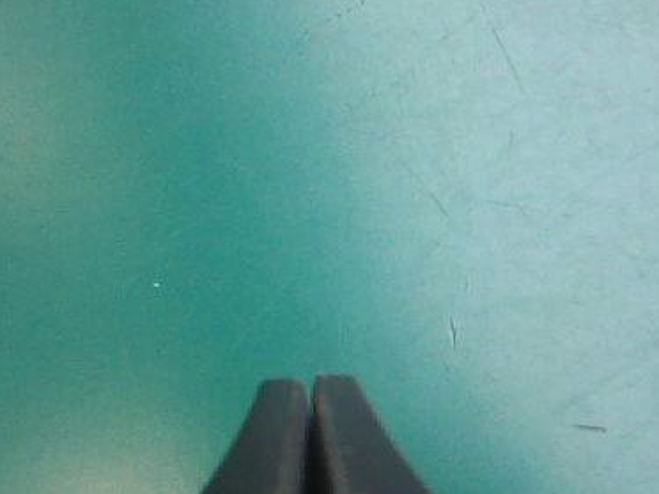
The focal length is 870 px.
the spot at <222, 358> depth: 30.1 cm
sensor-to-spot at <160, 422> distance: 30.0 cm
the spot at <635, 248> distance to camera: 28.7 cm
